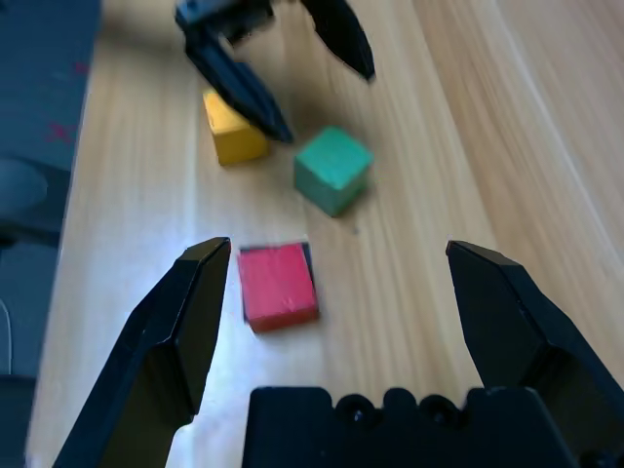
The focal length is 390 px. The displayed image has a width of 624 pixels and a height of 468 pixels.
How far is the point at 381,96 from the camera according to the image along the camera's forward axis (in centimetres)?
33.7

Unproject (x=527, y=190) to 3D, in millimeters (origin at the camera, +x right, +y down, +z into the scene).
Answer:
(173, -34, 298)

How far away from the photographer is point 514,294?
0.093 metres

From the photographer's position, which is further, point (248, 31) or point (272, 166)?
point (272, 166)

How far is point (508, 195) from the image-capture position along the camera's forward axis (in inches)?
11.65

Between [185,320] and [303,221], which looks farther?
[303,221]

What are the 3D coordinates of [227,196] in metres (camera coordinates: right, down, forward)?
(-0.060, -0.029, 0.293)

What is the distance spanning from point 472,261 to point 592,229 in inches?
9.32

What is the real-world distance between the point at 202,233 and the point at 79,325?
98mm

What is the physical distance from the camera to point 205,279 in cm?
10.0

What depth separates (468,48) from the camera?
0.361m

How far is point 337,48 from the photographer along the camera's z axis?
0.259 meters

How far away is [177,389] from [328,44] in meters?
0.246

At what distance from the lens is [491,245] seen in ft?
0.911

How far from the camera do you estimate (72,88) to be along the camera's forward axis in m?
1.315

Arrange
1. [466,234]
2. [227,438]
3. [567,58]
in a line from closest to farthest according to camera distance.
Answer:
[227,438] < [466,234] < [567,58]

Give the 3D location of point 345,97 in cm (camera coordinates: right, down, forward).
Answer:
(3.4, -12.0, 33.6)

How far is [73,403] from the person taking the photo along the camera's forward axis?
22.2cm

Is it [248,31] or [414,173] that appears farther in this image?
[414,173]

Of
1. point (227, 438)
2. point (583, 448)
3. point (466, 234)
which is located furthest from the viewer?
point (466, 234)

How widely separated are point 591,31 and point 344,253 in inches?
13.44

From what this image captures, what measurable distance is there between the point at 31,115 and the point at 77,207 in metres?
1.279
